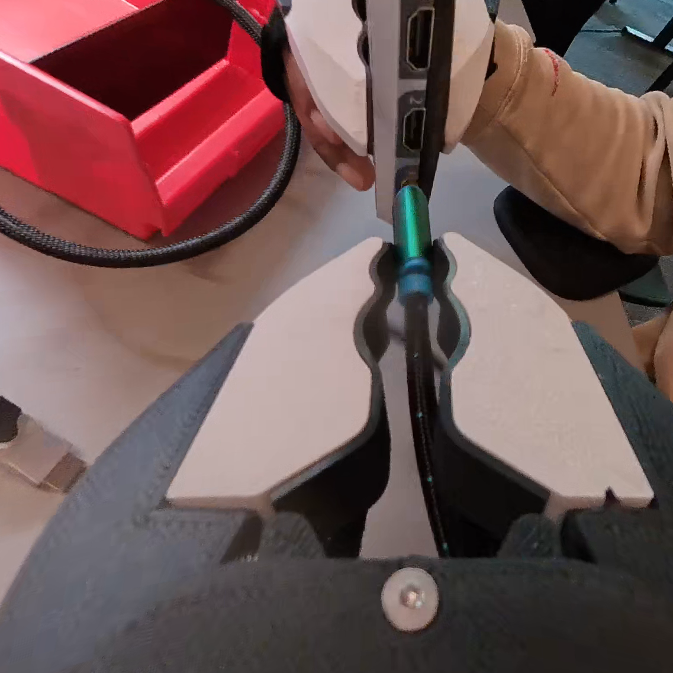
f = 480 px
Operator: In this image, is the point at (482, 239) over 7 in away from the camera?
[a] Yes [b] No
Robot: a
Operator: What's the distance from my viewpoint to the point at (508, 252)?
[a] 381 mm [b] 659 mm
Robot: a
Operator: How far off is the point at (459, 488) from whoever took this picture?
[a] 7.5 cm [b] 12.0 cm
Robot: a
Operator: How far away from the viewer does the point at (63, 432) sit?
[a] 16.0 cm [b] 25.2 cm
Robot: b
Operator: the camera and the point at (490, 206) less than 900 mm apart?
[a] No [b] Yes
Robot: b
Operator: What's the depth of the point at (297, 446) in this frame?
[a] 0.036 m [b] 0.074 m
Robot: b
